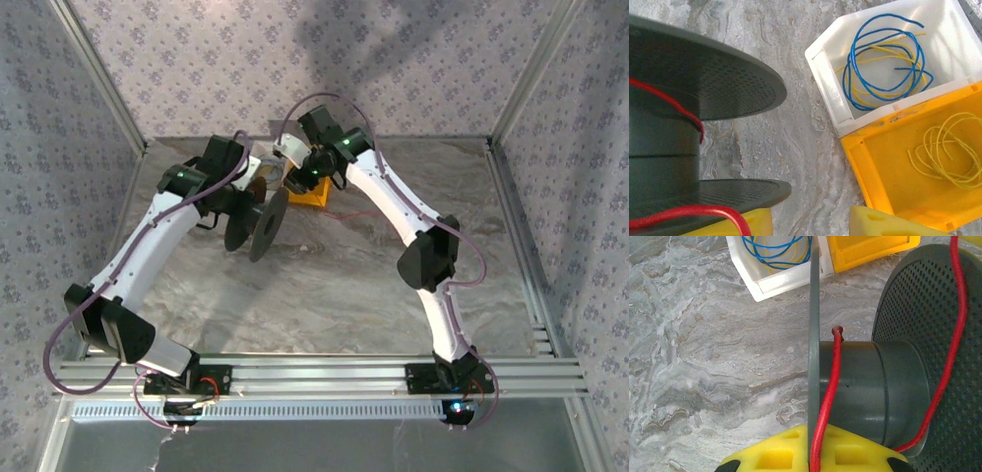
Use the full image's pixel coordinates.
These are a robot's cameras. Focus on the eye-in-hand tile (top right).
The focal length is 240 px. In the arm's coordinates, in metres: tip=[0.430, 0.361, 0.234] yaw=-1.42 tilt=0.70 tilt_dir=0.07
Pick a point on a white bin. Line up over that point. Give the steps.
White bin: pixel (823, 74)
Spot straight below the gripper: (799, 200)
Gap right in the image ≈ 0.029 m
Gap up in the image ≈ 0.149 m
Image right, in the arm's axes = (cos(yaw), sin(yaw)) = (cos(-1.42), sin(-1.42)) = (0.150, -0.989)
Image up, in the arm's axes = (-sin(yaw), cos(yaw)) = (0.989, 0.150)
Move = gap right × image right + gap up × image up = 0.029 × (0.150, -0.989) + 0.149 × (0.989, 0.150) = (0.152, -0.006) m
New position = tip + move = (0.430, 0.361) + (0.152, -0.006) = (0.582, 0.355) m
Distance to move = √(0.152² + (-0.006)²) = 0.152 m
Lined up to begin with (within 0.02 m)? 0.152 ≥ 0.02, so no
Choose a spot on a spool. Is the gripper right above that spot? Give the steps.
Spool: pixel (675, 86)
Spot straight below the gripper: (799, 200)
Gap right in the image ≈ -0.071 m
Gap up in the image ≈ 0.066 m
Image right, in the arm's axes = (cos(yaw), sin(yaw)) = (cos(-1.42), sin(-1.42)) = (0.150, -0.989)
Image up, in the arm's axes = (-sin(yaw), cos(yaw)) = (0.989, 0.150)
Move = gap right × image right + gap up × image up = -0.071 × (0.150, -0.989) + 0.066 × (0.989, 0.150) = (0.055, 0.080) m
New position = tip + move = (0.430, 0.361) + (0.055, 0.080) = (0.485, 0.441) m
Distance to move = √(0.055² + 0.080²) = 0.097 m
Lined up (within 0.02 m)? 0.097 ≥ 0.02, so no
